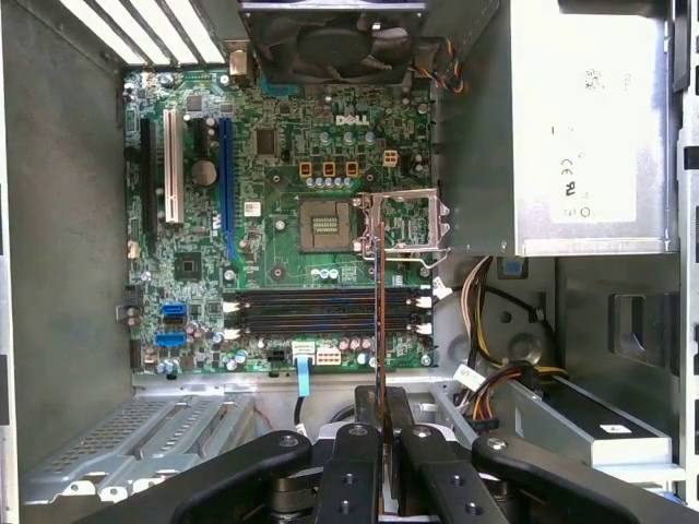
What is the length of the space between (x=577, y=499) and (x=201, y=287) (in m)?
0.311

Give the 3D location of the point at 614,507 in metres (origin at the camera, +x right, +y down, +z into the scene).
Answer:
(0.049, 0.045, 0.080)

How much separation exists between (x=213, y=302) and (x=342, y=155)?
158 millimetres

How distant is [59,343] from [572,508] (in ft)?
0.942

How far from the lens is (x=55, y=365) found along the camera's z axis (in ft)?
0.851

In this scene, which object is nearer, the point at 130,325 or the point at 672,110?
the point at 672,110

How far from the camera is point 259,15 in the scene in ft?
0.683

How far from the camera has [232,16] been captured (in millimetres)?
270

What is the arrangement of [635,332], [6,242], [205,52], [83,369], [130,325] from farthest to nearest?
[130,325] → [205,52] → [83,369] → [635,332] → [6,242]

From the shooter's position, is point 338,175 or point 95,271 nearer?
point 95,271

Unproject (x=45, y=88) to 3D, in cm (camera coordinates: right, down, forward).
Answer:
(-18.3, -10.7, 25.6)

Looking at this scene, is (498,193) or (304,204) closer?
(498,193)

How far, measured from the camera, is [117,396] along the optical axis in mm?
328

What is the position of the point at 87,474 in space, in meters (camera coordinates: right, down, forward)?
(-0.138, 0.109, 0.225)

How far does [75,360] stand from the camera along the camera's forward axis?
0.280 metres

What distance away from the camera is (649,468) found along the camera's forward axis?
209 mm

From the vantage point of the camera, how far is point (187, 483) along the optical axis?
88 mm

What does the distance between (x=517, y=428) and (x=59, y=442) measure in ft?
0.979

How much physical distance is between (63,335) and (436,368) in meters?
0.274

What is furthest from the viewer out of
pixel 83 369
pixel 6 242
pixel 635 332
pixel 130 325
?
pixel 130 325

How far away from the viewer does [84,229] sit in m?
0.293

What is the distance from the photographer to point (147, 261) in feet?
1.132

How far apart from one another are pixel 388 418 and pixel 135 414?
0.823 feet
